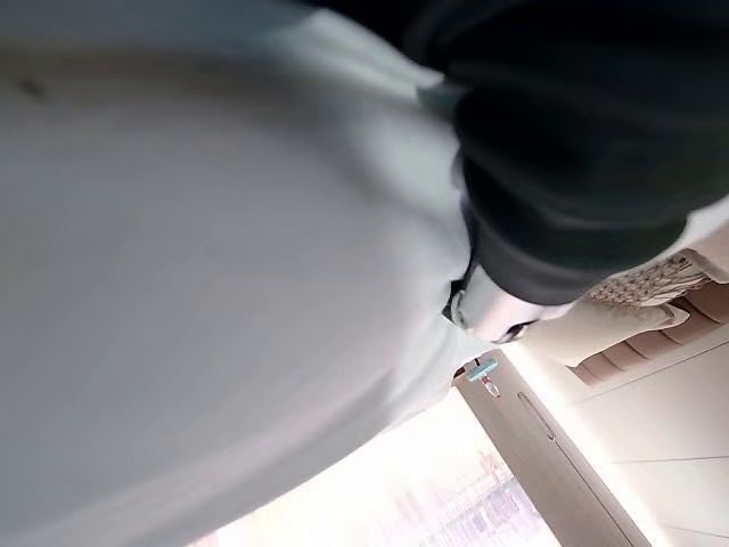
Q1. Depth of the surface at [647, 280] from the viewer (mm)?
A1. 994 millimetres

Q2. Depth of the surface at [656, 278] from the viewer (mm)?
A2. 979 millimetres

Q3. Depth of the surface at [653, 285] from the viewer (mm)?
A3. 998 millimetres

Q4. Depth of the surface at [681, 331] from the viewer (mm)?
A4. 1098 millimetres

